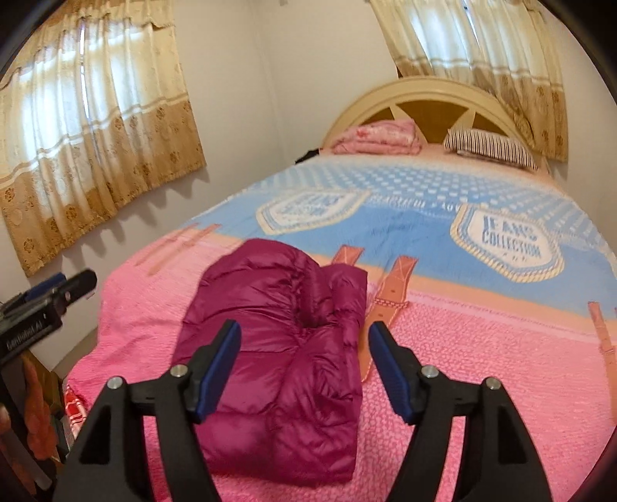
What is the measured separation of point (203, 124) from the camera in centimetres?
147.4

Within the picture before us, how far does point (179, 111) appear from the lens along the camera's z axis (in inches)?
48.54

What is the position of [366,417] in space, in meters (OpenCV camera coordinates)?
(0.068, 0.163, 0.205)

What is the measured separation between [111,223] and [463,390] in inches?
66.32

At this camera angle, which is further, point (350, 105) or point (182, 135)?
point (350, 105)

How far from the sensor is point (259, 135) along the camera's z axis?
1962mm

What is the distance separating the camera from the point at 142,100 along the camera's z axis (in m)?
0.984

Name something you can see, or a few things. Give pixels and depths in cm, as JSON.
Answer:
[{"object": "curved headboard", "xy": [424, 97], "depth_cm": 121.2}, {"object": "jacket", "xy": [285, 336], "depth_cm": 22.9}]

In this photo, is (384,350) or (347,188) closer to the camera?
(384,350)

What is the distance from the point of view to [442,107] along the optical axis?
3.884 feet

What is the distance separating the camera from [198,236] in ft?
2.199

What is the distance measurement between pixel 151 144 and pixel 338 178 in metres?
1.223

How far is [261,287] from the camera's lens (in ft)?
0.922

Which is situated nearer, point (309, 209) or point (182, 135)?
point (309, 209)

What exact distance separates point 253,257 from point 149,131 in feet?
4.909

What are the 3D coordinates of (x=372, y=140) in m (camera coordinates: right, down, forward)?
(0.434, -0.751, 1.263)

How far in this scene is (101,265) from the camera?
1112mm

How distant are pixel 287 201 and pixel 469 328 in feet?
2.187
